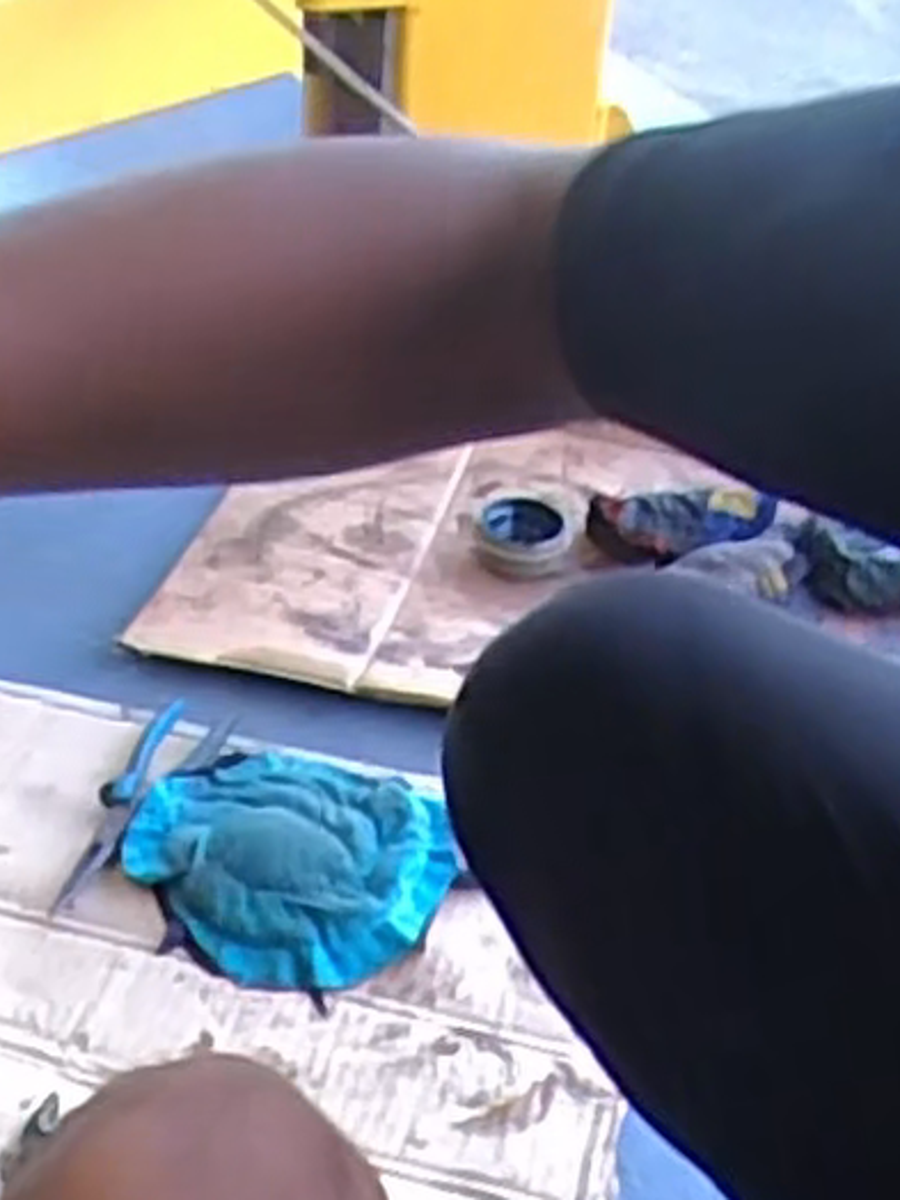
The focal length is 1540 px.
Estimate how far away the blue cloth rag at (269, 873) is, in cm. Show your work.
Opposite edges: (118, 869), (462, 869)
Physical size ≈ 20.3 cm
Size in pixels = 462 − 118 = 344 px
Depth = focal length × physical size / size in pixels = 1540 × 20.3 / 344 = 90.9 cm
